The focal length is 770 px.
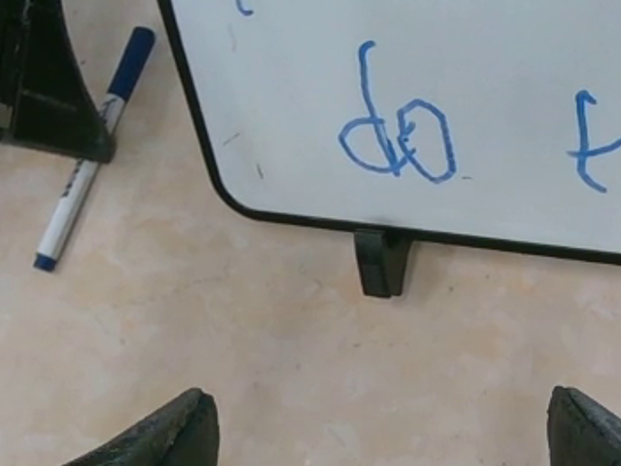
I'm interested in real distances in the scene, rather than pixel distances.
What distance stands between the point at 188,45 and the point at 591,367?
207 mm

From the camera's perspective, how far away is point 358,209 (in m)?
0.33

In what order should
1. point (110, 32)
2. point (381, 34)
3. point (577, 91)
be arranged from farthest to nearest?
point (110, 32), point (381, 34), point (577, 91)

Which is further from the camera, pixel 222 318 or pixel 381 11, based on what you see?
pixel 222 318

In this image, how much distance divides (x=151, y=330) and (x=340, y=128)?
0.14 meters

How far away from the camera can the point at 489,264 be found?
330mm

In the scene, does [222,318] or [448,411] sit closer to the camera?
[448,411]

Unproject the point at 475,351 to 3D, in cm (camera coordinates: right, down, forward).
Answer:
(7.0, 5.1, 31.8)

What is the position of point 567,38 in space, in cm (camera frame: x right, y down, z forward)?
(8.4, -6.3, 24.6)

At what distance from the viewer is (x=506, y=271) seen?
326 mm

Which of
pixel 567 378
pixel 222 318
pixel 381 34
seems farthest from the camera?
pixel 222 318

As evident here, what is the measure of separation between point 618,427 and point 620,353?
0.20 m

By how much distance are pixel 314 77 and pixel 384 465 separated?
0.525 feet

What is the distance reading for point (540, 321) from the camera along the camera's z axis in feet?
1.03

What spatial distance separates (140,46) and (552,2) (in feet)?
0.85

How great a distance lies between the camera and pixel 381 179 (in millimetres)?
311

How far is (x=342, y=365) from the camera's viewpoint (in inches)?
13.29

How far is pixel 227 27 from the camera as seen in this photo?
0.30 meters

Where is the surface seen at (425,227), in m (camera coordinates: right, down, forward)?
(0.048, -0.002, 0.315)

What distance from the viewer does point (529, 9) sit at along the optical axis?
9.69 inches

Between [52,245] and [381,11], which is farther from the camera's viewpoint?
[52,245]

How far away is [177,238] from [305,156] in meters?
0.10

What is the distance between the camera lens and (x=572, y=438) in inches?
4.93
